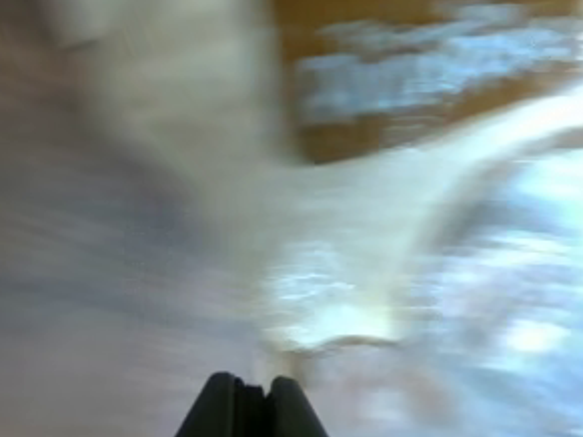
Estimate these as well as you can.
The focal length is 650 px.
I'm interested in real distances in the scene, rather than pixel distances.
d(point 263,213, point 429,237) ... 4.6 centimeters.
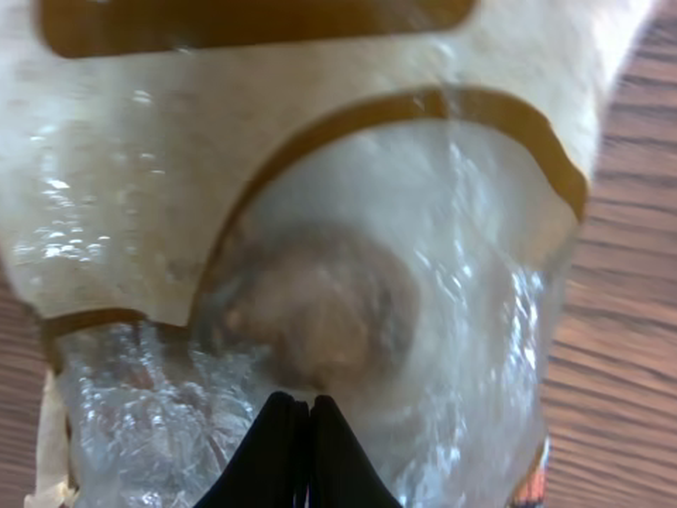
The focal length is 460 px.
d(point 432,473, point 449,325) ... 4.5 centimeters.
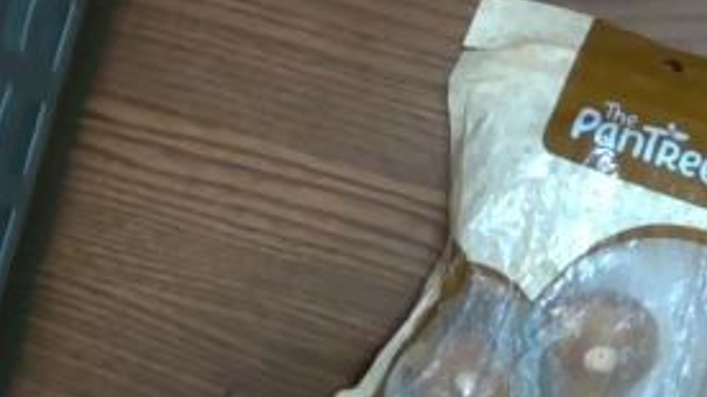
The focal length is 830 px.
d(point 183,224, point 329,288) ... 6.2 centimeters.
